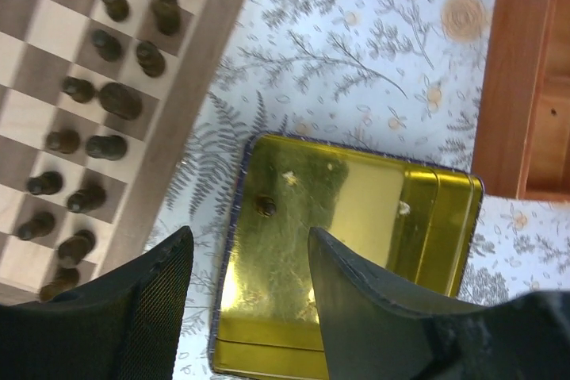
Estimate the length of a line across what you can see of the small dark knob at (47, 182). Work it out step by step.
Actual size ~ 2.2 cm
Edges: (26, 184), (62, 182)
Apparent size = sqrt((62 - 26)**2 + (184 - 182)**2) = 36 px
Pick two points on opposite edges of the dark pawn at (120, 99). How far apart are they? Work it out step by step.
Actual size ~ 1.5 cm
Edges: (113, 113), (126, 89)
Apparent size = sqrt((126 - 113)**2 + (113 - 89)**2) = 27 px
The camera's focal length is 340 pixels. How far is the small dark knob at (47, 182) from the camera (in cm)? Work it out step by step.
Depth = focal length * actual size / apparent size = 340 * 2.2 / 36 = 20.8 cm
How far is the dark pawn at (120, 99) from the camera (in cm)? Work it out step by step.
Depth = focal length * actual size / apparent size = 340 * 1.5 / 27 = 18.9 cm
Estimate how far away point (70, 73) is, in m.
0.222
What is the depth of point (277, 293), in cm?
28.2
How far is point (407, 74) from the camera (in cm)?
27.8
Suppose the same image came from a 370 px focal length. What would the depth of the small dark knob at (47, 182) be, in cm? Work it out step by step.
Depth = focal length * actual size / apparent size = 370 * 2.2 / 36 = 22.6 cm
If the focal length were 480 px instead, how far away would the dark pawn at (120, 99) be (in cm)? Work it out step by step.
Depth = focal length * actual size / apparent size = 480 * 1.5 / 27 = 26.7 cm
